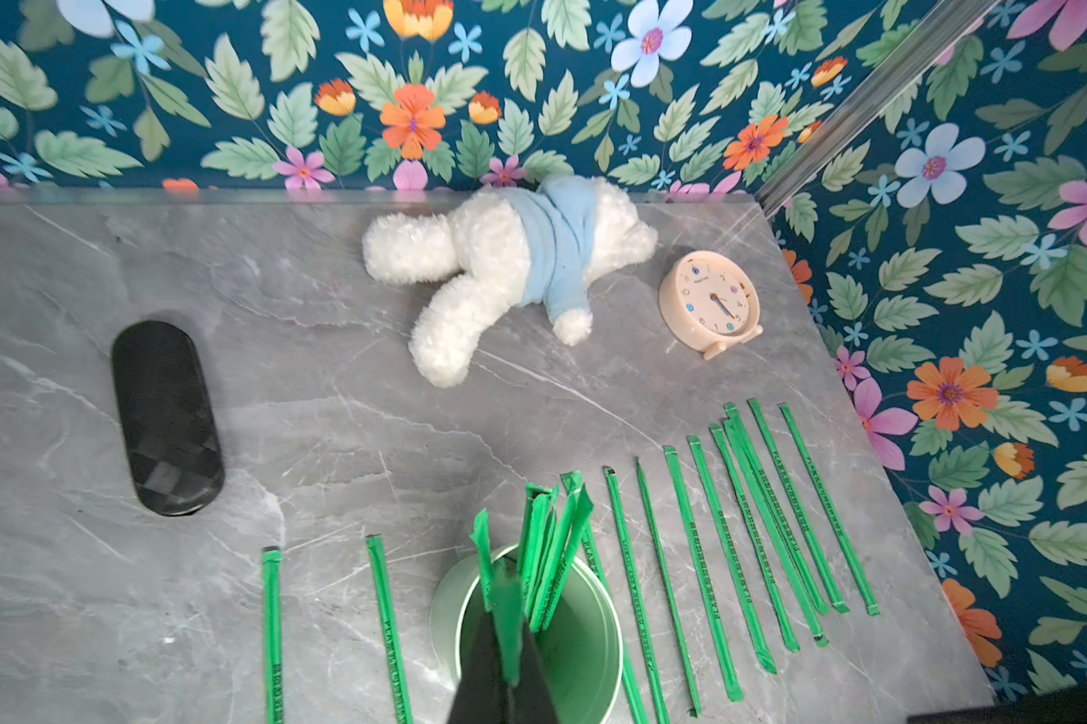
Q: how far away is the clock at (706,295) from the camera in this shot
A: In this image, the depth of the clock at (706,295) is roughly 556 millimeters.
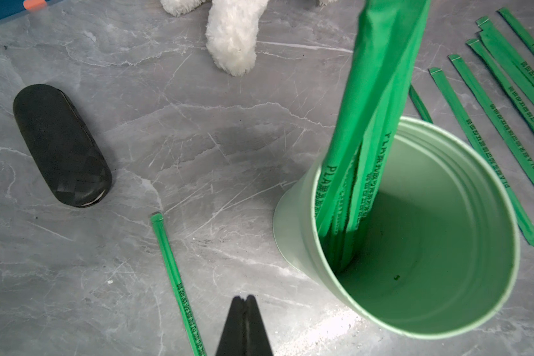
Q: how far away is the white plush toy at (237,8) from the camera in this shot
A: In this image, the depth of the white plush toy at (237,8) is roughly 244 millimeters.
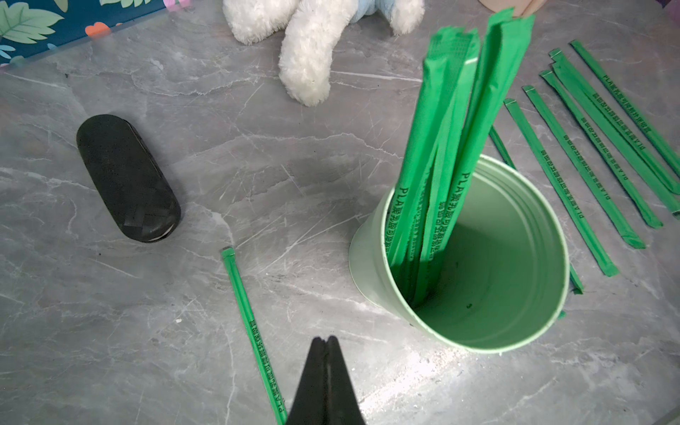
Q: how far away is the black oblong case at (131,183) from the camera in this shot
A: In this image, the depth of the black oblong case at (131,183) is roughly 258 millimeters.
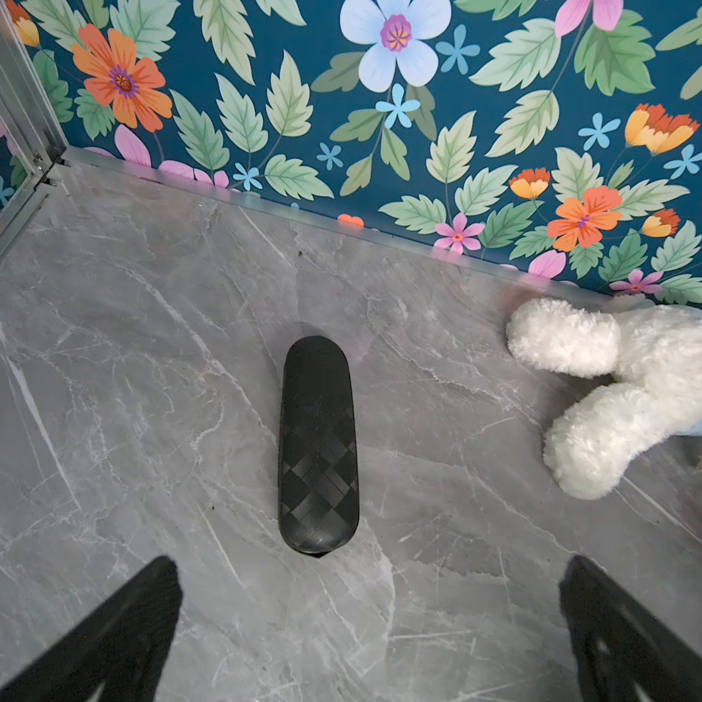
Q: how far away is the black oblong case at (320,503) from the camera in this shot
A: In this image, the depth of the black oblong case at (320,503) is roughly 286 millimeters.
